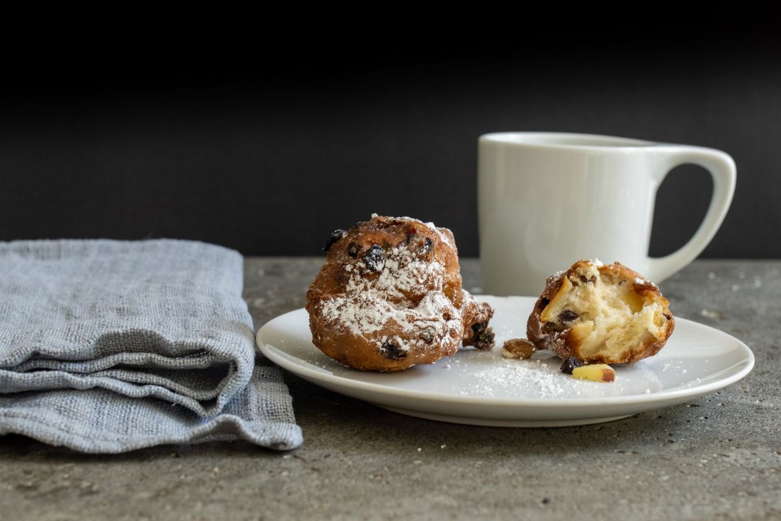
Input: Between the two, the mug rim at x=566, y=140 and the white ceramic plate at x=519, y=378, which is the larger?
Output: white ceramic plate
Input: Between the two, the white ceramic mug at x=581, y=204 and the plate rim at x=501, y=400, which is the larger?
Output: plate rim
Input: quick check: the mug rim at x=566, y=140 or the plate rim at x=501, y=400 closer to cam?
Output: plate rim
